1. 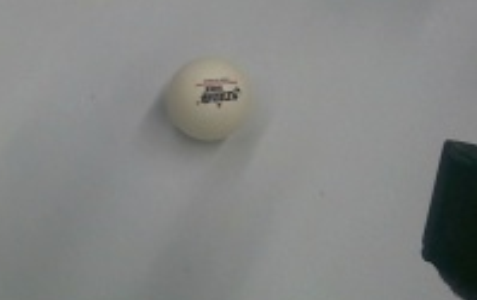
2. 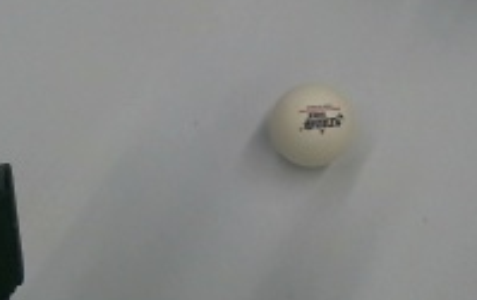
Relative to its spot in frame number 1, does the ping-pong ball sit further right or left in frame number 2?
right

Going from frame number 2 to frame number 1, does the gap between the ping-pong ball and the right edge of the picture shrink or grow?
grow

